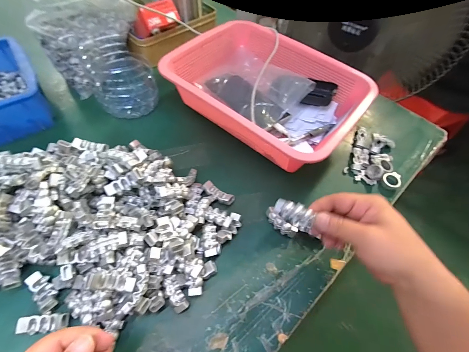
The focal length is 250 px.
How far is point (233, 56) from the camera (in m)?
0.385
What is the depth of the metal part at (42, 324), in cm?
25.8
